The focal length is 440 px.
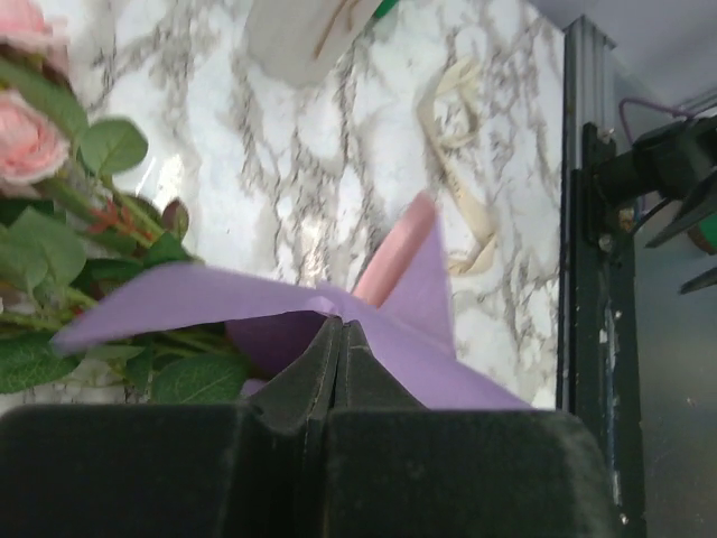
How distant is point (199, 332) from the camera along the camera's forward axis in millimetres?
255

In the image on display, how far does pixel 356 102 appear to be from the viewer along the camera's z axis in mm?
426

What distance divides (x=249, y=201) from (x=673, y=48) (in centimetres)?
79.6

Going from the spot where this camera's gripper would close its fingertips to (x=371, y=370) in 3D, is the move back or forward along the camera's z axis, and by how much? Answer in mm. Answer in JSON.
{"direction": "back", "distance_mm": 51}

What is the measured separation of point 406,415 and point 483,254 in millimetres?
433

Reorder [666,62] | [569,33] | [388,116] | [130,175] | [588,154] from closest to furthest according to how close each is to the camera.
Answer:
[130,175]
[388,116]
[588,154]
[569,33]
[666,62]

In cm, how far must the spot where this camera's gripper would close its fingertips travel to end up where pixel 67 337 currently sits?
15.2

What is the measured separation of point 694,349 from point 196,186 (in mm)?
734

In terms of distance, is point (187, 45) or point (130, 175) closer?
point (130, 175)

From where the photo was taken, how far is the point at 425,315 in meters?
0.400

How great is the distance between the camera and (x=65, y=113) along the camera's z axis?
24.1 centimetres

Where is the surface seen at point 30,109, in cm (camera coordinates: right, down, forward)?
(-17.5, -8.7, 23.0)

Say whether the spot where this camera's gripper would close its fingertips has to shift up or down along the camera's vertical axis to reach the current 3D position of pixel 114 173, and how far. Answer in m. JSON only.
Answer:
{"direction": "up", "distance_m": 0.080}

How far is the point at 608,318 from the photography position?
0.560 m

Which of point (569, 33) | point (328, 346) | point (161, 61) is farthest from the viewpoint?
point (569, 33)

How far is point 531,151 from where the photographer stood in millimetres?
560

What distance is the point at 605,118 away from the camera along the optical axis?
26.61 inches

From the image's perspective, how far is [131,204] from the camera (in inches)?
11.03

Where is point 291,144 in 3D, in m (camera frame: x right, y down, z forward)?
(-0.060, -0.112, 0.377)

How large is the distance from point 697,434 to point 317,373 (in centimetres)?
73.2

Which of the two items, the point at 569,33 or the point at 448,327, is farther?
the point at 569,33

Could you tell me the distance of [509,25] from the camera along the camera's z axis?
0.602 meters

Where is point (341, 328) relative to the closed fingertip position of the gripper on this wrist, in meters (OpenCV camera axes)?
(0.000, -0.002, -0.014)

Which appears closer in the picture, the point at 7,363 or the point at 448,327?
the point at 7,363

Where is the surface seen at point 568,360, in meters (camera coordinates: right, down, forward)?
(0.241, 0.100, 0.507)

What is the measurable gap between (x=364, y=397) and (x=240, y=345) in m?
0.168

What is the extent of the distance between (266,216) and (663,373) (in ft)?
1.909
